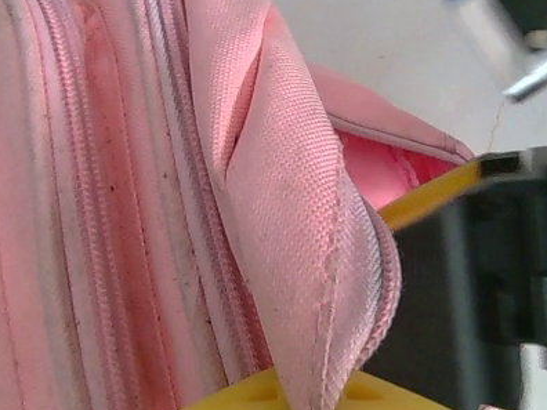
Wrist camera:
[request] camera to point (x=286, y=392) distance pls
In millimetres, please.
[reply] 81
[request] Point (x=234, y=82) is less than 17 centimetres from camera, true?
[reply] yes
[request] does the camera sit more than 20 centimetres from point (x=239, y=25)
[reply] no
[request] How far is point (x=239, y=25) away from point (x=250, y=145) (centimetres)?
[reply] 2.8
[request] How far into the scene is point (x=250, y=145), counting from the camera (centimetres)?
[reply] 9.4
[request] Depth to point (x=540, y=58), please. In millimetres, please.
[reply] 148
